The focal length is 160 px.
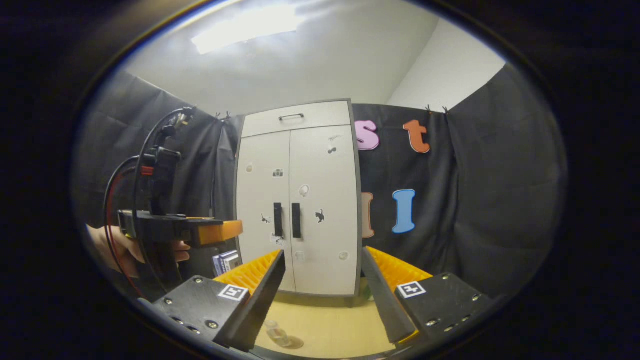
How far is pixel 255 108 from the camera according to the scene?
2.499 m

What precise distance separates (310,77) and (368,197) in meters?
2.195

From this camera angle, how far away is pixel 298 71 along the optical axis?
1760 millimetres

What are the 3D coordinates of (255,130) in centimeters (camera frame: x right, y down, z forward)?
(-31.2, -29.1, 67.9)

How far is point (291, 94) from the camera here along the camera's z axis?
2.274 m

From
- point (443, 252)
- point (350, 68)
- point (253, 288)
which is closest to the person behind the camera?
point (253, 288)

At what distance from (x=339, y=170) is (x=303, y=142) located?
0.653 ft

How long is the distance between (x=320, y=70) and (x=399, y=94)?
1317 mm

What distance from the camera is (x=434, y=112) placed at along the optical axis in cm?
97.3

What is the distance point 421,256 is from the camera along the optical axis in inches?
33.68

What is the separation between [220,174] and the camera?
3.154 feet

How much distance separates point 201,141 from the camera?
0.820 m

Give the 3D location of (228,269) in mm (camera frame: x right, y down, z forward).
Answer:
(-509, 536, 656)

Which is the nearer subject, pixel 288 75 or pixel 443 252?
pixel 443 252

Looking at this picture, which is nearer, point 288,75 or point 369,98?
point 288,75

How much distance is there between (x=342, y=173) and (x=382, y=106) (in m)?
0.846

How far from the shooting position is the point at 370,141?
96.5 cm
